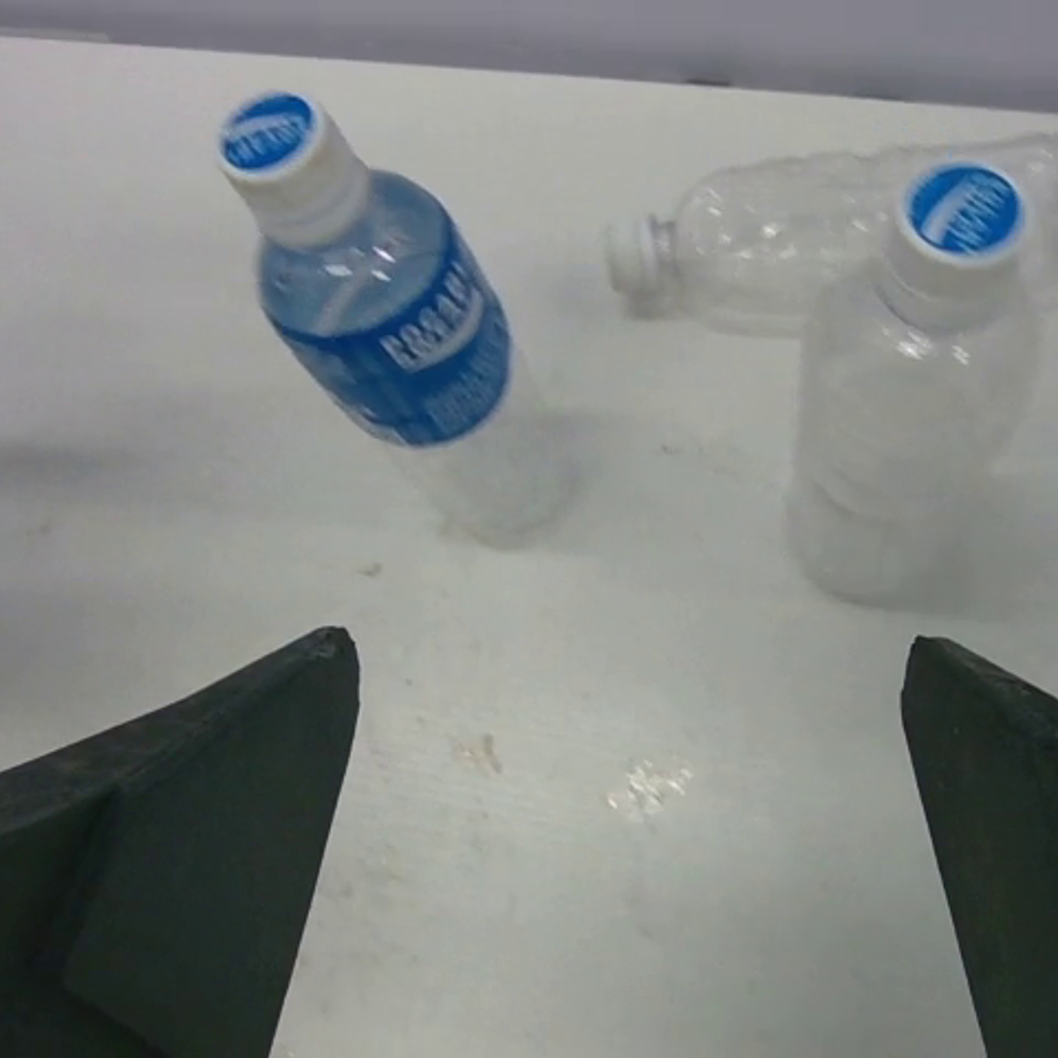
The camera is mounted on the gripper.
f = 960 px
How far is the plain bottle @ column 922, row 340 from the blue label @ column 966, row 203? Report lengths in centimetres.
3.9 centimetres

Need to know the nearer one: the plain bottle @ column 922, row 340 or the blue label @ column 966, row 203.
the blue label

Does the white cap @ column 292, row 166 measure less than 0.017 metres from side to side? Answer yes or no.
no

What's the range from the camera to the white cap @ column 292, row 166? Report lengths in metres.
0.229 metres

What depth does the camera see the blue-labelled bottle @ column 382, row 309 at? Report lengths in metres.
0.265 metres

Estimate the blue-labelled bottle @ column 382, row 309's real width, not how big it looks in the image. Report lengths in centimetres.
5.8 centimetres

